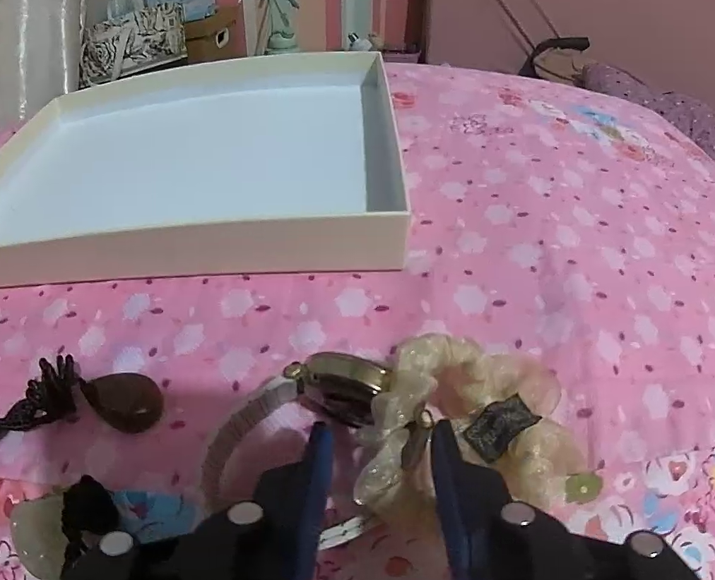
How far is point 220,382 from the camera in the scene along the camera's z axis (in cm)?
16.5

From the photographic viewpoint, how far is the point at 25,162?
30.3 centimetres

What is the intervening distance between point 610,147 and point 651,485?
0.266 metres

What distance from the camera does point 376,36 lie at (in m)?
1.118

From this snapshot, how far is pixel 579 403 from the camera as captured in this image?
0.151 m

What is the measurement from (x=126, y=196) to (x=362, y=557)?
252 mm

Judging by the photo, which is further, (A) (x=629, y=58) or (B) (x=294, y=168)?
(A) (x=629, y=58)

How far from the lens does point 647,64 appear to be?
3.314ft

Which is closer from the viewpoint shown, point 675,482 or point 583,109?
point 675,482

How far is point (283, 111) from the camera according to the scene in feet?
1.067

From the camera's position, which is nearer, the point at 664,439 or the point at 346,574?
the point at 346,574

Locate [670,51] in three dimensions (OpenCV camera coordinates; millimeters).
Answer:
(978, -792, 972)

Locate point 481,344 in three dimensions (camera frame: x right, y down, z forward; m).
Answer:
(0.051, 0.022, 0.174)

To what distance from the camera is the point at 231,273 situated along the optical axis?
0.205 m

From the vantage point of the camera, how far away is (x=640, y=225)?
0.734 feet

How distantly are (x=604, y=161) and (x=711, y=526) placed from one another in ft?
0.821

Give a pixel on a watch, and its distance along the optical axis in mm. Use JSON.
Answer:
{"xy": [343, 392], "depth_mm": 132}

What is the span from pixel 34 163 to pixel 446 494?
0.420m
